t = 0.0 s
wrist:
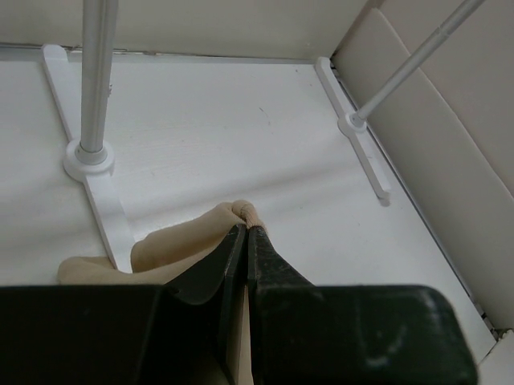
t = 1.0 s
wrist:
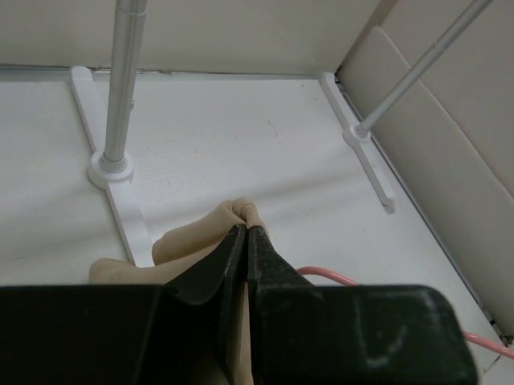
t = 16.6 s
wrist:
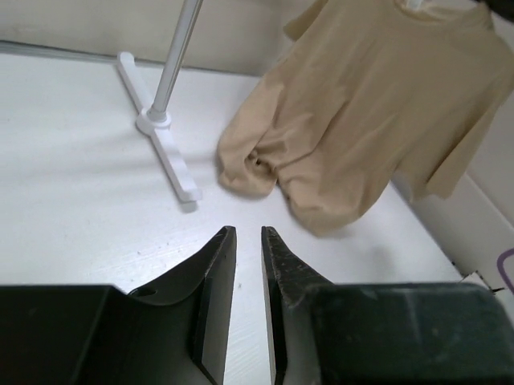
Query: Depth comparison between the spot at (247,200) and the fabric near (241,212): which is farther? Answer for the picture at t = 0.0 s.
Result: The spot at (247,200)
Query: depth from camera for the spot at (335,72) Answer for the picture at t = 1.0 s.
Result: 34.3in
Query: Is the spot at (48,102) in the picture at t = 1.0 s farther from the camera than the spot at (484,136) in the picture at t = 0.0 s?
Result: No
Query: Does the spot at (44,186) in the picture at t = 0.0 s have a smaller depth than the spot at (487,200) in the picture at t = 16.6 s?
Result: Yes
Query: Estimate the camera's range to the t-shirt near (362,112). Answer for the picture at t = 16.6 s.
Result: 25.8in
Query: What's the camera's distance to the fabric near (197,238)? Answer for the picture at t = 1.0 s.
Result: 5.9in
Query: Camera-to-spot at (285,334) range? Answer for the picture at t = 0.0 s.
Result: 1.2in
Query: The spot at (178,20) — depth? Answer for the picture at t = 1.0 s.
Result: 21.1in
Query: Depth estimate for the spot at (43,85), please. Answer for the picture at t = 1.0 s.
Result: 18.7in
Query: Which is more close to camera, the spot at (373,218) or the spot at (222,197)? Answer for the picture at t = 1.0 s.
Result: The spot at (222,197)
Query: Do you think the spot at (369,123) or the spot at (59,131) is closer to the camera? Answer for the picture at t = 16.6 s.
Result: The spot at (59,131)
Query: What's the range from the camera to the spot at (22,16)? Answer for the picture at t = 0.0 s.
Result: 16.8in
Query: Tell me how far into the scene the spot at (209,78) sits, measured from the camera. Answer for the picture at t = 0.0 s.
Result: 22.9in
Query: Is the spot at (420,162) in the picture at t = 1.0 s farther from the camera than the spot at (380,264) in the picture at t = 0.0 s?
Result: Yes
